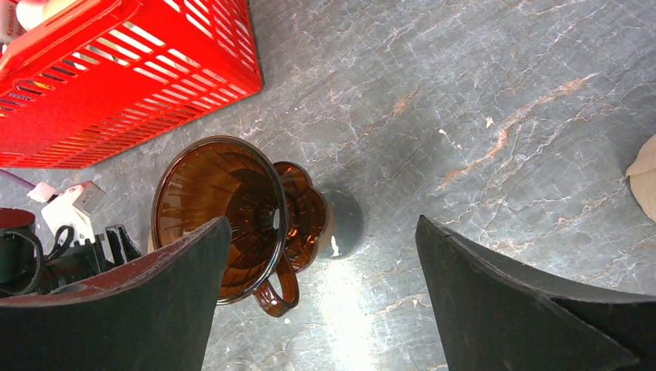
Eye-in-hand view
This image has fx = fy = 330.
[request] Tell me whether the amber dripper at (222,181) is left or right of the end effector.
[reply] left
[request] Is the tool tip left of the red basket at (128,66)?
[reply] No.
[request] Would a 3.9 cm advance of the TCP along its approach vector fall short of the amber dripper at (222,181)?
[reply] Yes.
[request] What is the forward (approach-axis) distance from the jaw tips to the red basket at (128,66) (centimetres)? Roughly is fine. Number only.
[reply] 21
